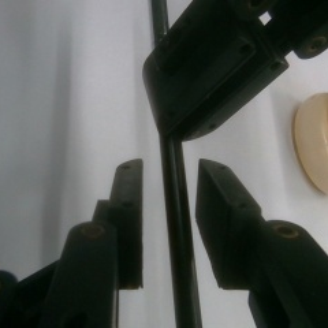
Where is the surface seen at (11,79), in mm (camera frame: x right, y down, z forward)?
(-65, -36, 123)

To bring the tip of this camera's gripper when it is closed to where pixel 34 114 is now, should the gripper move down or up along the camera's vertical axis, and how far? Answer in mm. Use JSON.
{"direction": "up", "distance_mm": 29}

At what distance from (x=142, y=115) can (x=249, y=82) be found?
9.3 cm

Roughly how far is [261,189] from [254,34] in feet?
0.576

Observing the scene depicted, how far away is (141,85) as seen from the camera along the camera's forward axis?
17.3 cm

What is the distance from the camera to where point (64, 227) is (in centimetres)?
12.7

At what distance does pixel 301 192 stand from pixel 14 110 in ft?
0.826

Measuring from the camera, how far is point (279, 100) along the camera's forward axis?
0.941 feet

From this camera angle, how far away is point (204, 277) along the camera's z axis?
0.581 ft

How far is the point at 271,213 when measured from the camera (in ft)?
0.788

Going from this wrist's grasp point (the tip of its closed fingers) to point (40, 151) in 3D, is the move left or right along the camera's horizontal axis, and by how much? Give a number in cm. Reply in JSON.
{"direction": "left", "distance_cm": 5.5}

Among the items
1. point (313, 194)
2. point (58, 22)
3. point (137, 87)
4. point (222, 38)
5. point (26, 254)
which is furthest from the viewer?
point (313, 194)

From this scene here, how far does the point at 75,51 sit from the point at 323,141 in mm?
213

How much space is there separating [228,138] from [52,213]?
0.463 feet

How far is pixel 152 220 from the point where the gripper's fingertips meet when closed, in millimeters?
53

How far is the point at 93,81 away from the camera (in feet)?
0.495

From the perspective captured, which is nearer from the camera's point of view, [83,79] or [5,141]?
[5,141]

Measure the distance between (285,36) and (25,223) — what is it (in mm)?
112

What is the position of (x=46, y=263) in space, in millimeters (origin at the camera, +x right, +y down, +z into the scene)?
(-48, 41, 119)

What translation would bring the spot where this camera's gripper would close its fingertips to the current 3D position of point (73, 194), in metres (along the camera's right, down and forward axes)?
(-0.042, 0.007, 0.020)

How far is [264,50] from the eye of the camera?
3.10 inches

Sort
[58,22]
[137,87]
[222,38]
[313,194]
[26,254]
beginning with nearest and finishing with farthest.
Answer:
1. [222,38]
2. [26,254]
3. [58,22]
4. [137,87]
5. [313,194]

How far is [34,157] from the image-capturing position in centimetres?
12.3

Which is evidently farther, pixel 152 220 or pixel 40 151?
pixel 152 220

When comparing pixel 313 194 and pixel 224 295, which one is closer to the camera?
pixel 224 295

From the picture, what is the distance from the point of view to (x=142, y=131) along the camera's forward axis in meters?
0.167

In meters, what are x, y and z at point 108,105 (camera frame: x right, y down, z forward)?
(-0.029, -0.030, 0.154)
